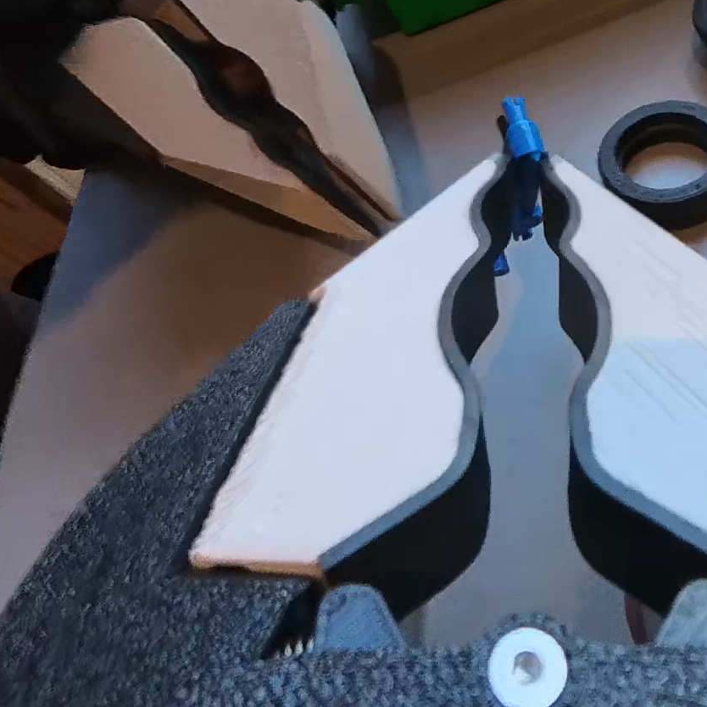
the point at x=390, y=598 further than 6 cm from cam Yes
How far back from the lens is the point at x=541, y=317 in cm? From the viewpoint of this photo, the point at x=541, y=317 is 19.6 cm away.
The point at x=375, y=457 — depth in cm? The point at x=375, y=457 lies at roughly 7.8 cm from the camera.
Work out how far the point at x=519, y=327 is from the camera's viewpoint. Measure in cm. The range from the camera to the point at x=519, y=327 is 19.9 cm.
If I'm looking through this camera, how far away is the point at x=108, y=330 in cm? Seen from the camera, the point at x=108, y=330 lies at a depth of 27.8 cm.
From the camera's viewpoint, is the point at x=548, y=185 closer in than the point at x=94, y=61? Yes
